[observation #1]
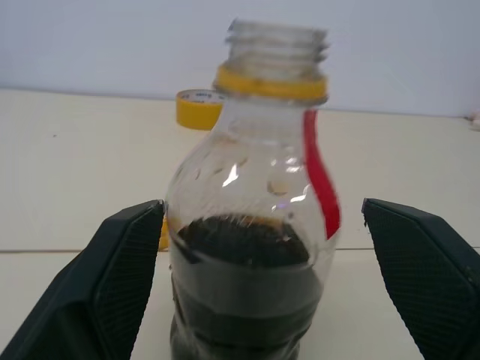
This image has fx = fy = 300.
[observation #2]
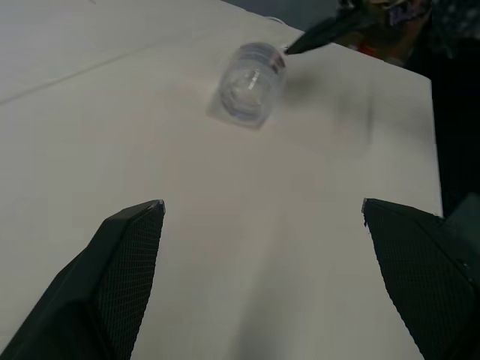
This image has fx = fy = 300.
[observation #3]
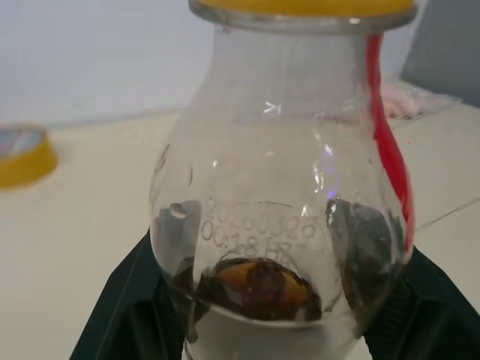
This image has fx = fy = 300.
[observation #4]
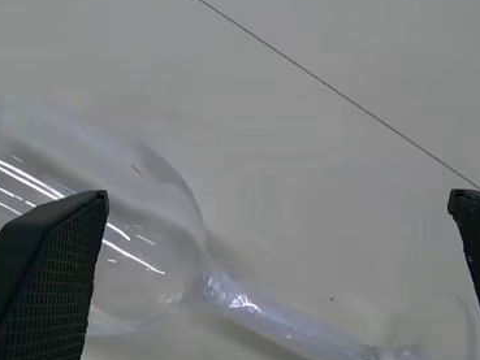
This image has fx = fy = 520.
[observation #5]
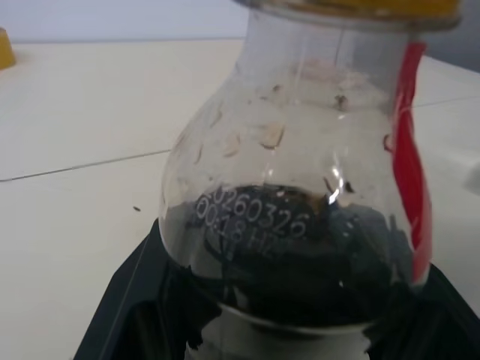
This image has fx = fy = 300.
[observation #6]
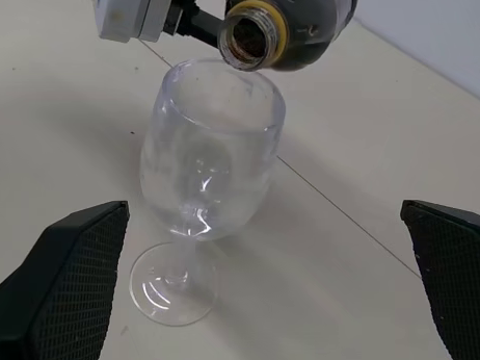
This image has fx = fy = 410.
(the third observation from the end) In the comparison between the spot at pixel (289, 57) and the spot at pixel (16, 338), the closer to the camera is the spot at pixel (16, 338).
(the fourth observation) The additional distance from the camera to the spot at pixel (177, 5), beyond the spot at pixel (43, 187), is 4 inches.
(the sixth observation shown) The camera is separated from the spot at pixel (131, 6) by 7 inches.
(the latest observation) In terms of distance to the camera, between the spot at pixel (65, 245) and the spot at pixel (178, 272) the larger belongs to the spot at pixel (178, 272).
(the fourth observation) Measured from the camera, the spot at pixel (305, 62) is 12 inches away.
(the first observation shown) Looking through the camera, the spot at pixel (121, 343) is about 3 inches away.
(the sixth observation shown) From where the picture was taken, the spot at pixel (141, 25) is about 8 inches away.
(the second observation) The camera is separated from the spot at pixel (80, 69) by 13 inches.
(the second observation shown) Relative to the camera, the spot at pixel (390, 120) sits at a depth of 16 inches.
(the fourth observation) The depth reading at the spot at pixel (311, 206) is 10 inches.
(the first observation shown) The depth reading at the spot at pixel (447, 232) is 3 inches.
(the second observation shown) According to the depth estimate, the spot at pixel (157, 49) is 16 inches from the camera.
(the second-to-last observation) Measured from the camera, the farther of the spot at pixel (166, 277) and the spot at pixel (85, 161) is the spot at pixel (85, 161).
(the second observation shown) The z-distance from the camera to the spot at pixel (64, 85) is 12 inches.
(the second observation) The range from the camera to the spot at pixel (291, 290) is 7 inches.
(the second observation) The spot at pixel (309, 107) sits 14 inches from the camera.
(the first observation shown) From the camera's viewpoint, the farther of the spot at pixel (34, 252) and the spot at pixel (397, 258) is the spot at pixel (34, 252).
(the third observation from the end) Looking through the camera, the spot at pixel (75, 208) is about 3 inches away.
